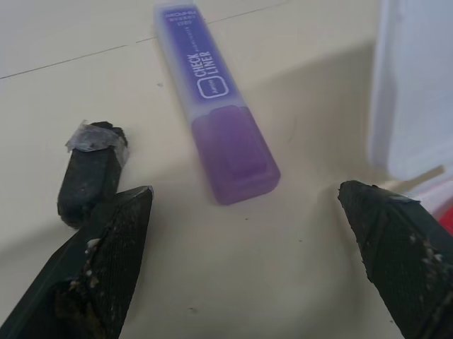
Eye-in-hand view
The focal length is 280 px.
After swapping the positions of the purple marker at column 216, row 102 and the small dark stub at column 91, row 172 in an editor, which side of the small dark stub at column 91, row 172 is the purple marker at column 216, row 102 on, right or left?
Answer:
left
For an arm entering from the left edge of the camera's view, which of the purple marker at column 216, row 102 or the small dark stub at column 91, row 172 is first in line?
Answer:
the small dark stub
